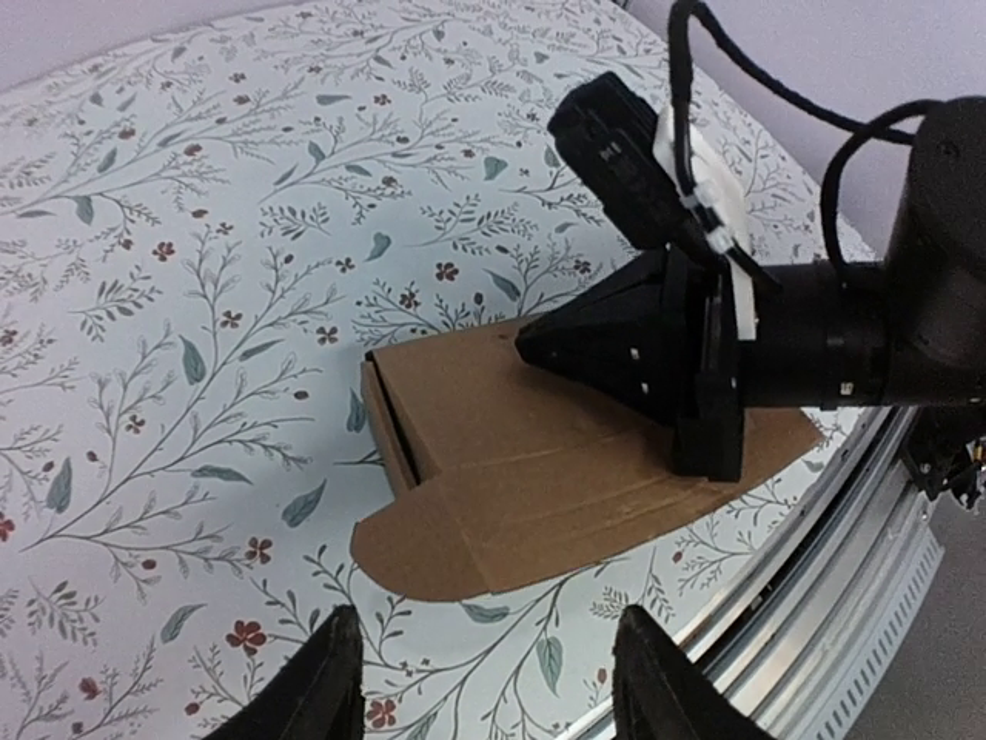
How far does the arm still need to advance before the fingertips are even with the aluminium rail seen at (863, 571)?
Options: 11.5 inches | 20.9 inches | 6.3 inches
6.3 inches
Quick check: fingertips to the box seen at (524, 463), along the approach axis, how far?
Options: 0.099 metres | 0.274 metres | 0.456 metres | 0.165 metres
0.099 metres
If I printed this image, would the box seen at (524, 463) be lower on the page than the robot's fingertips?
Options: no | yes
no
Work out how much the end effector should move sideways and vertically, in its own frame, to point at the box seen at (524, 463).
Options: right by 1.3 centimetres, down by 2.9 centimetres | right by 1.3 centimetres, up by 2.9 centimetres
right by 1.3 centimetres, down by 2.9 centimetres
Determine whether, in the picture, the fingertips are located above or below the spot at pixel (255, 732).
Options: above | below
above
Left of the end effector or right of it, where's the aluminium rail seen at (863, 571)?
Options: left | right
right
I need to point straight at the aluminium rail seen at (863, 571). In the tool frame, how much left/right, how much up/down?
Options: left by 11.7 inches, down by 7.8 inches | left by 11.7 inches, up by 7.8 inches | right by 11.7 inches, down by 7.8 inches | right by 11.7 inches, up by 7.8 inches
right by 11.7 inches, down by 7.8 inches
